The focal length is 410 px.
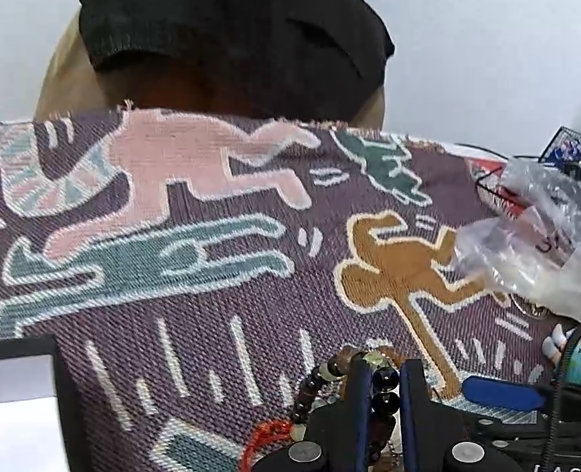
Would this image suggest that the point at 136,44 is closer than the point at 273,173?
No

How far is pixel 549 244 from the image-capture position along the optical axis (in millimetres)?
358

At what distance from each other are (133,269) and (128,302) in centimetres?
2.8

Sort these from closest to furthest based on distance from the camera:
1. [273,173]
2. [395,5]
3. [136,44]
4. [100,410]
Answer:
[100,410], [273,173], [136,44], [395,5]

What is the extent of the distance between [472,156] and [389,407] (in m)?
0.547

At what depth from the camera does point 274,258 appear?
318 millimetres

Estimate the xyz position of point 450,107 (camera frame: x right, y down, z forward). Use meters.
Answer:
(0.433, -0.370, 1.059)

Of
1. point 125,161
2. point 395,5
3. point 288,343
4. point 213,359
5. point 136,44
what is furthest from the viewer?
point 395,5

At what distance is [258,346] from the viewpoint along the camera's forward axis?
10.11 inches

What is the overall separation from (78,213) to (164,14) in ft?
1.006

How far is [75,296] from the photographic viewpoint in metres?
0.245

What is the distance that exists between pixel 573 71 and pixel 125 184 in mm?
904

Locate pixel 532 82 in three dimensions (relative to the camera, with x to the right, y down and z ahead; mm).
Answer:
(553, -384, 811)

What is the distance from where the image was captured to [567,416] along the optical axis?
0.624 ft

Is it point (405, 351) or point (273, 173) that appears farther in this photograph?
point (273, 173)

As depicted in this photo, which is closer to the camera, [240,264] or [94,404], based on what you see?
[94,404]

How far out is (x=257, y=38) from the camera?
539 mm

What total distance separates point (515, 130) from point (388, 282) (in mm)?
771

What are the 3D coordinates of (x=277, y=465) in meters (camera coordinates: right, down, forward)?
(-0.004, 0.044, 0.072)

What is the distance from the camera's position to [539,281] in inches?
11.95

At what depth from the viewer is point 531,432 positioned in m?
0.152

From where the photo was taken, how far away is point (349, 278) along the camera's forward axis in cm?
32.2

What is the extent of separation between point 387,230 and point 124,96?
0.390m
